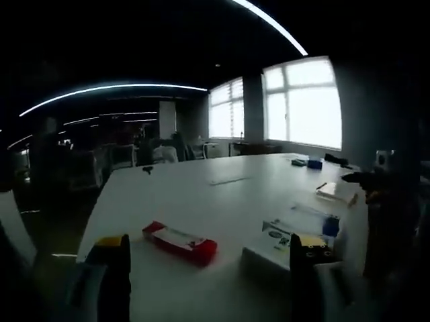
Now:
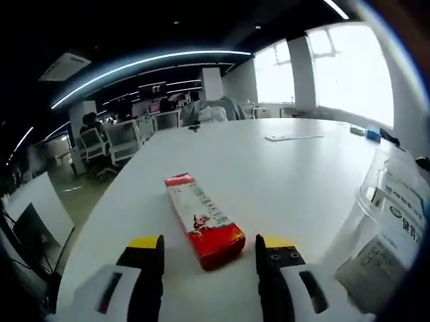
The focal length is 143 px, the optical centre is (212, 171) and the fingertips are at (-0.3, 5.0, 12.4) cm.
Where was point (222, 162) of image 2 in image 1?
[172, 205]
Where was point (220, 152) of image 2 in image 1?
[171, 196]
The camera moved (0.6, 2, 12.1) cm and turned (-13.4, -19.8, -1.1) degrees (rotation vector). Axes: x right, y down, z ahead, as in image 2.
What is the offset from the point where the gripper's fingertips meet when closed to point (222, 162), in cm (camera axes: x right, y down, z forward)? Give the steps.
Same point in image 1: (172, 205)
Lens distortion: small
Without the rotation = (172, 205) rotated by (13.4, 19.8, 1.1) degrees = (223, 170)
Shift in y = 170 − 162 = 8 px, too small to triangulate
Depth by eye ≈ 30.6 cm
Right of the camera ≈ 2.0 cm
Down from the camera ≈ -1.8 cm
From the fingertips = (right, down, depth) − fingertips = (2.0, -1.8, 30.6) − (-0.3, 5.0, 12.4) = (2.3, -6.8, 18.2) cm
Is that point where the fingertips would close? no
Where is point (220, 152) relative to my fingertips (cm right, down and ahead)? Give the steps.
Same point in image 1: (171, 196)
Lens distortion: small
Without the rotation = (171, 196) rotated by (13.4, 19.8, 1.1) degrees = (222, 161)
Shift in y = 161 − 152 = 9 px, too small to triangulate
Depth by eye ≈ 36.4 cm
Right of the camera = (x − centre x) × depth ÷ focal length = (220 − 212) × 36.4 ÷ 143 = 2.0 cm
Down from the camera = (y − centre y) × depth ÷ focal length = (152 − 171) × 36.4 ÷ 143 = -4.8 cm
From the fingertips = (right, down, depth) − fingertips = (2.0, -4.8, 36.4) − (-0.3, 5.0, 12.4) = (2.3, -9.8, 24.0) cm
Is that point where the fingertips would close? no
